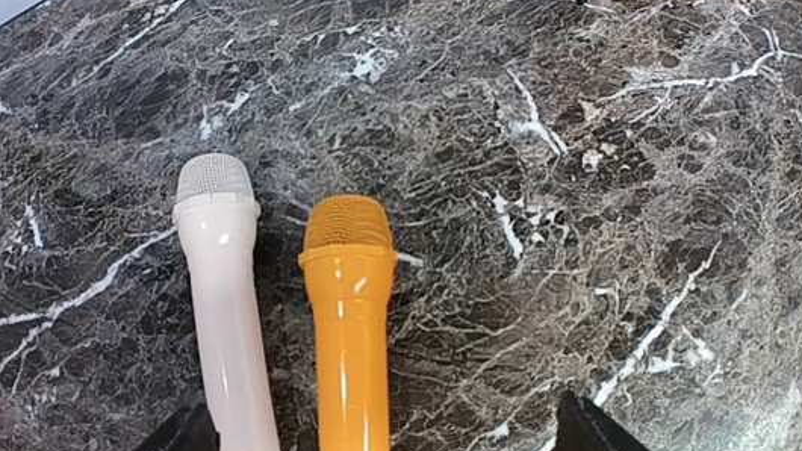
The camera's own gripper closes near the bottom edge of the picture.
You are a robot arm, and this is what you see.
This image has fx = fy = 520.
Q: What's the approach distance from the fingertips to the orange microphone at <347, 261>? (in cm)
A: About 13.4 cm
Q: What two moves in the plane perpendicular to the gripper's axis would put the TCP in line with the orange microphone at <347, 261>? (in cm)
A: Left: 1.5 cm / down: 5.2 cm
